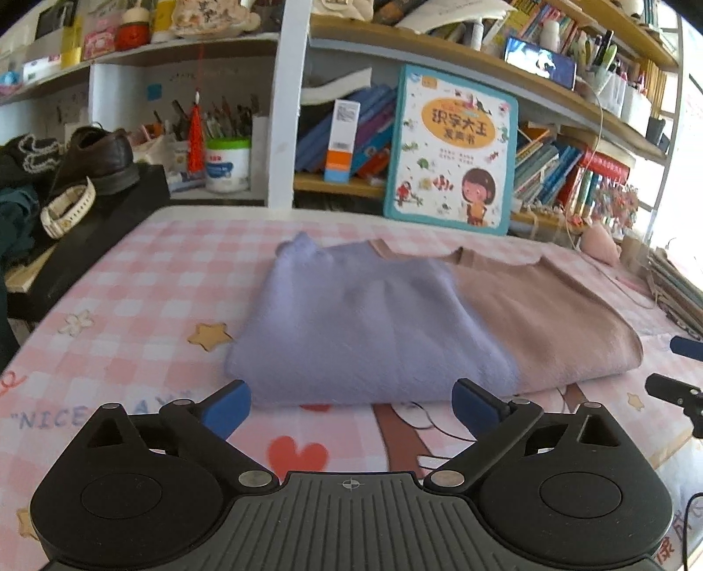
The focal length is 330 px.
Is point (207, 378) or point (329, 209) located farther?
point (329, 209)

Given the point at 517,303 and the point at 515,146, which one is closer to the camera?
the point at 517,303

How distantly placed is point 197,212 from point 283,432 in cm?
41.6

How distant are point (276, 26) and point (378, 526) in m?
0.637

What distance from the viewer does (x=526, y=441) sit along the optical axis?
7.2cm

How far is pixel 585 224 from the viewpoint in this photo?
592mm

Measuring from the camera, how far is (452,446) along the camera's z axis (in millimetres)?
186

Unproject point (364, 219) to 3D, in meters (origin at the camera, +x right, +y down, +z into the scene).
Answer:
(0.019, -0.132, 0.511)

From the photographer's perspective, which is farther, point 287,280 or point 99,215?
point 99,215

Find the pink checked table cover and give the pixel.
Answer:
(145, 281)

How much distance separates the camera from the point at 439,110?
19.04 inches

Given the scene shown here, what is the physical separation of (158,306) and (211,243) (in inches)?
5.57

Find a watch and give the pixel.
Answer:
[70, 207]

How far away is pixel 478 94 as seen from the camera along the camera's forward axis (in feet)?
1.574

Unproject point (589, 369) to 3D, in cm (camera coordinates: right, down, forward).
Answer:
(21.0, 5.8, 23.2)

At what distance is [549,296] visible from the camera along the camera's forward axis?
1.067 ft

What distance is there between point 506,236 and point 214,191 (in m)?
0.555

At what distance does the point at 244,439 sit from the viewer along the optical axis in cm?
17.3

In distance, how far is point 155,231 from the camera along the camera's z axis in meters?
0.395
